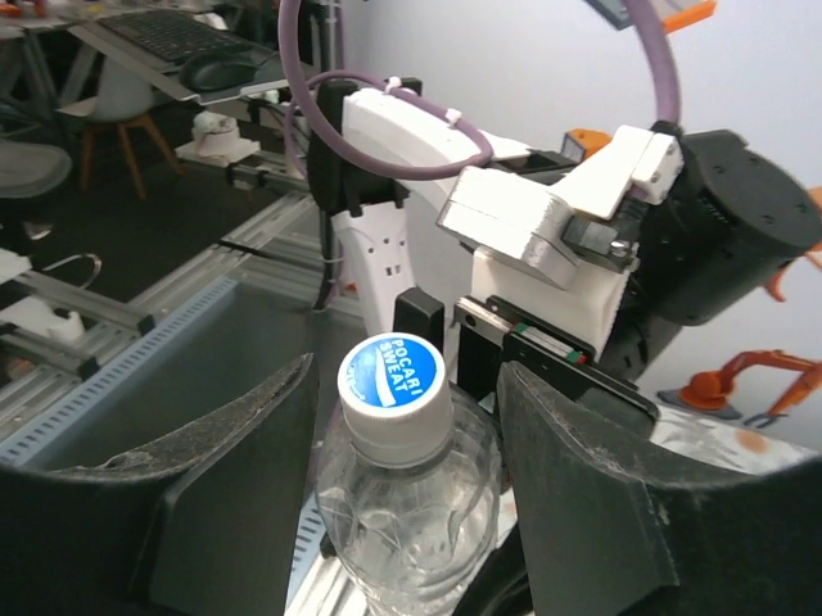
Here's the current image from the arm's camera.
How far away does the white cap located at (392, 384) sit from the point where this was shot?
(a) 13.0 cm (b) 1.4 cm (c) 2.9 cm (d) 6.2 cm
a
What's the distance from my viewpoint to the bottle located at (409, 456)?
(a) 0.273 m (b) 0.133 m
b
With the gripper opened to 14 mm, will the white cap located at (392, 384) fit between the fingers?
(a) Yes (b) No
b
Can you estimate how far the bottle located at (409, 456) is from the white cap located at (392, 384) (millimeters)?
20 mm
